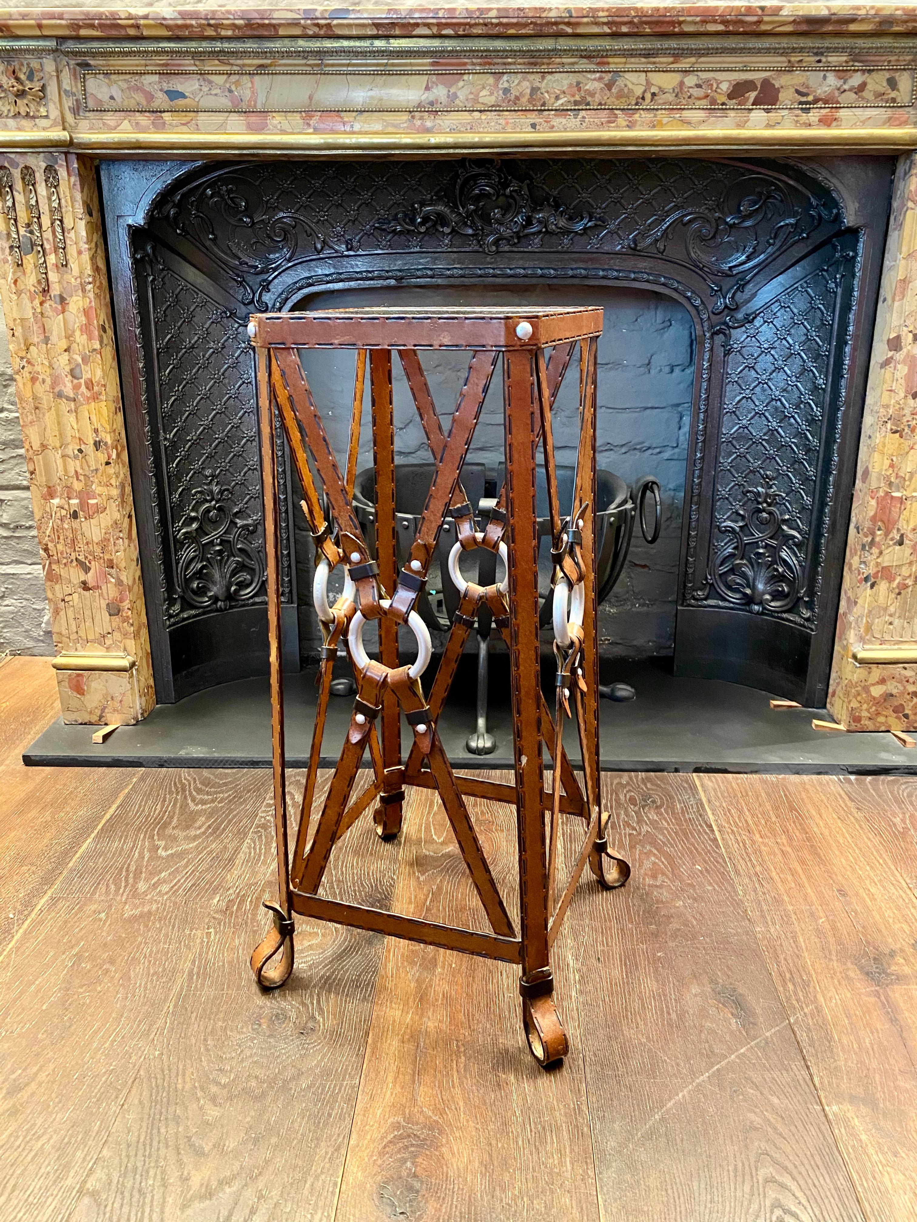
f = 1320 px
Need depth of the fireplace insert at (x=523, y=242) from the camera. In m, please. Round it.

approx. 1.9 m

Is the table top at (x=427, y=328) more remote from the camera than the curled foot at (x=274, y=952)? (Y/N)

N

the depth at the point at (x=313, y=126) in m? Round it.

approx. 1.7 m

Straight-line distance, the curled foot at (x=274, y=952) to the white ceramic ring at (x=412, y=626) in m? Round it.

approx. 0.4 m

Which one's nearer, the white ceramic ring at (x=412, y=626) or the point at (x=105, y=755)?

the white ceramic ring at (x=412, y=626)

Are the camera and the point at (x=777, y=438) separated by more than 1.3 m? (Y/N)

Y

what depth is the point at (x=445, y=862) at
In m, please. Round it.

approx. 1.6 m

